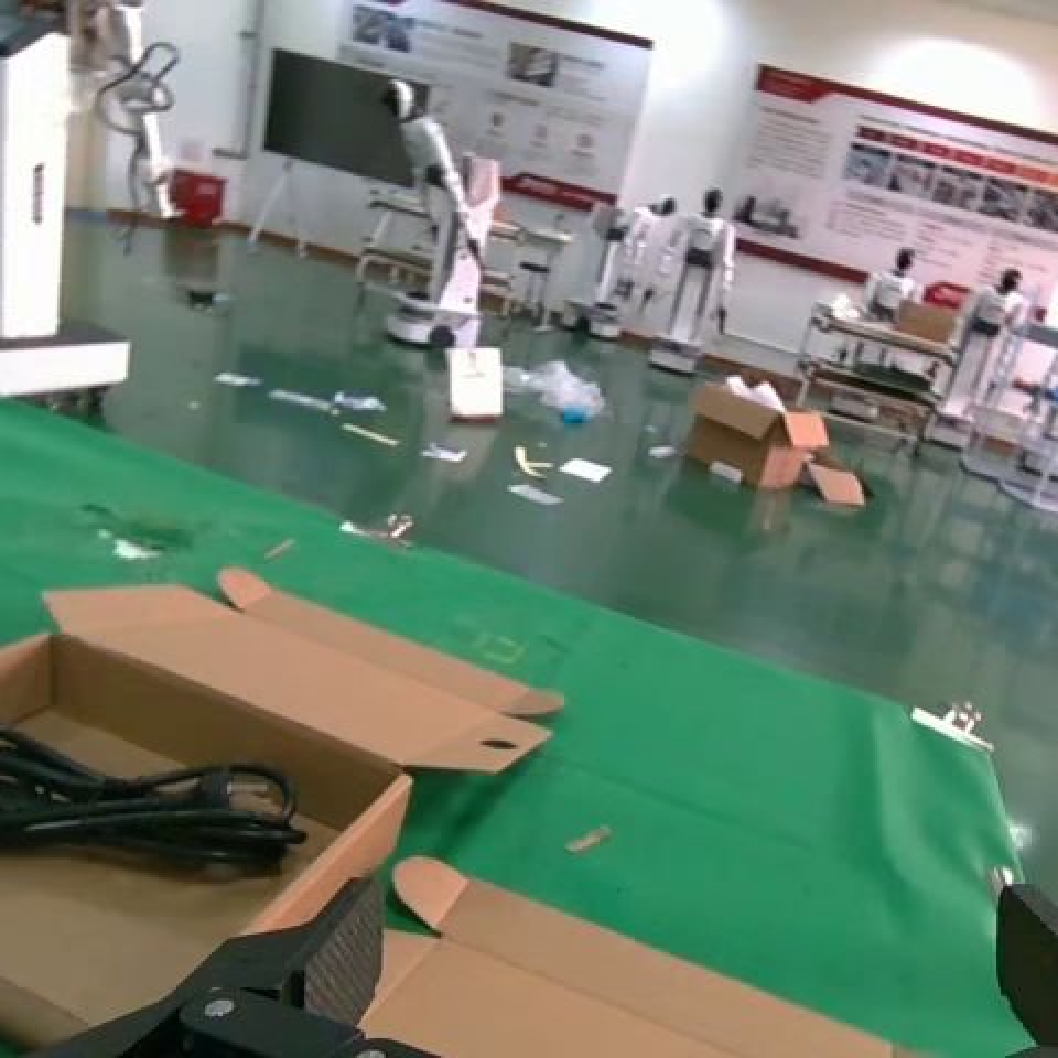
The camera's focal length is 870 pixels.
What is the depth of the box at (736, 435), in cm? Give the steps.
Physical size ≈ 58.4 cm
Endpoints: (694, 423), (804, 455)
Size in the image = √((804 − 694)² + (455 − 423)²) = 115 px
Depth = focal length × physical size / size in the image = 870 × 58.4 / 115 = 441.8 cm
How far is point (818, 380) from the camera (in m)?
5.925
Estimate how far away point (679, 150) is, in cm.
612.6
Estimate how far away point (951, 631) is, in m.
3.209
